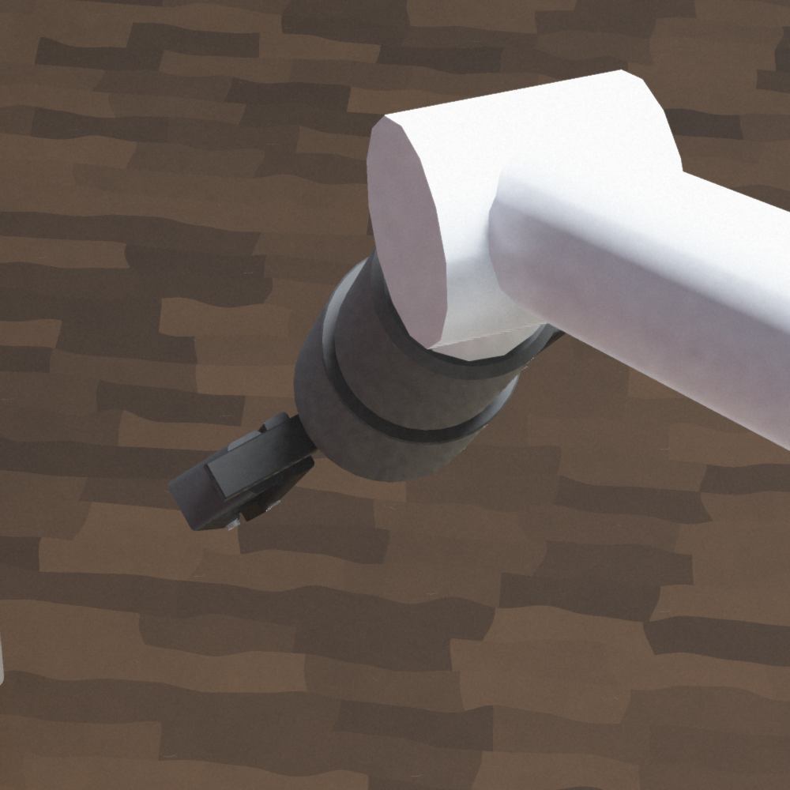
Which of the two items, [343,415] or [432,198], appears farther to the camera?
[343,415]

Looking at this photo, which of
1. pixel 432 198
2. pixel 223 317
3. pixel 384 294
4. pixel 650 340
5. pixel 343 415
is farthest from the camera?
pixel 223 317

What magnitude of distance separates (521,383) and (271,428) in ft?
5.25

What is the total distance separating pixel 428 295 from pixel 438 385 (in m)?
0.09

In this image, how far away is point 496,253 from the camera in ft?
2.13

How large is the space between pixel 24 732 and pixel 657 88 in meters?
0.99

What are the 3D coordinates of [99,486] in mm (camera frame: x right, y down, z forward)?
(-245, 75, 2354)

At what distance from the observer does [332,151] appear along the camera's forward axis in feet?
8.82

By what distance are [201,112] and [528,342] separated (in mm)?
2004

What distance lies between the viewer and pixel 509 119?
66.4cm

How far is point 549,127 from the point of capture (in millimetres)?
662

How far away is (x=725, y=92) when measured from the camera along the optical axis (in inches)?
109.38

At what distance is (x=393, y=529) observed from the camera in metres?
2.33

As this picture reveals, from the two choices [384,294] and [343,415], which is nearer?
[384,294]

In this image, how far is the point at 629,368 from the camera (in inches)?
97.75

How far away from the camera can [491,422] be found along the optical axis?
2427 millimetres

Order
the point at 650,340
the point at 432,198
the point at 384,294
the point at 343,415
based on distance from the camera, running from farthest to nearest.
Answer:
the point at 343,415, the point at 384,294, the point at 432,198, the point at 650,340

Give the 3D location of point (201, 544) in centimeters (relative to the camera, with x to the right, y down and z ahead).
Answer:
(-15.7, 12.1, 231.0)

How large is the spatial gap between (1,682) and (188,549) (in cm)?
20.0

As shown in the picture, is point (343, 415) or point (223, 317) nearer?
point (343, 415)

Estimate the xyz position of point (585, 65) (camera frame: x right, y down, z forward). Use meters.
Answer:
(0.188, -0.324, 2.802)

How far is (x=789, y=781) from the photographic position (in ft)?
7.06

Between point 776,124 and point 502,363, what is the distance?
2041 mm
